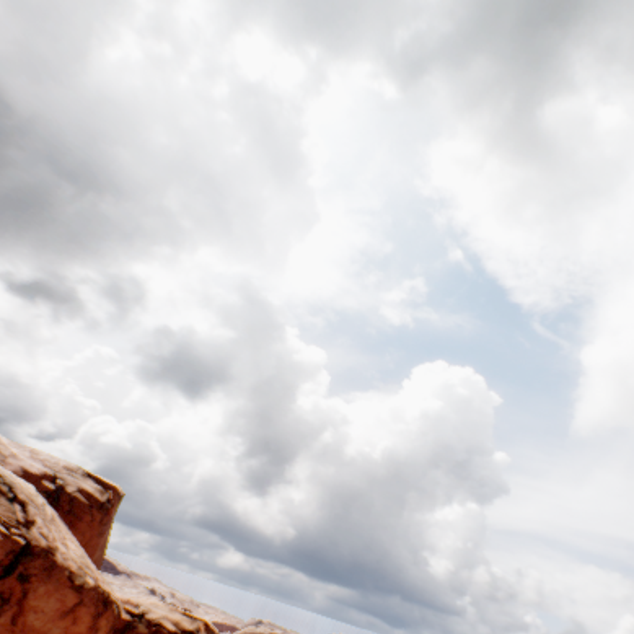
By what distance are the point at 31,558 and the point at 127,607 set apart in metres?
22.5

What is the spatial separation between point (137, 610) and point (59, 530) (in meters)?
19.8

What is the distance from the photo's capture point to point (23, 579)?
2765cm

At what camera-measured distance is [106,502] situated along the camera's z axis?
131ft

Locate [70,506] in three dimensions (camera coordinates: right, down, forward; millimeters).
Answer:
(-16697, 13479, 37004)

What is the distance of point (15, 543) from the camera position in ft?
89.7

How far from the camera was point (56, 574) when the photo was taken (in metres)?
29.1

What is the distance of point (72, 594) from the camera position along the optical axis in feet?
96.9

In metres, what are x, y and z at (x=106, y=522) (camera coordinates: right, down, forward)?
(-15.57, 15.94, 39.99)

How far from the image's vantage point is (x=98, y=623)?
30409mm

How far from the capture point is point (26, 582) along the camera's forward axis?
2773 centimetres

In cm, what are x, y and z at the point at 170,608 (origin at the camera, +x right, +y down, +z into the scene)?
(-1427, 2946, 5095)

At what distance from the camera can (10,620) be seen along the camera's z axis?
26.9 metres

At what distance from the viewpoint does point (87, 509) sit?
38.1 meters
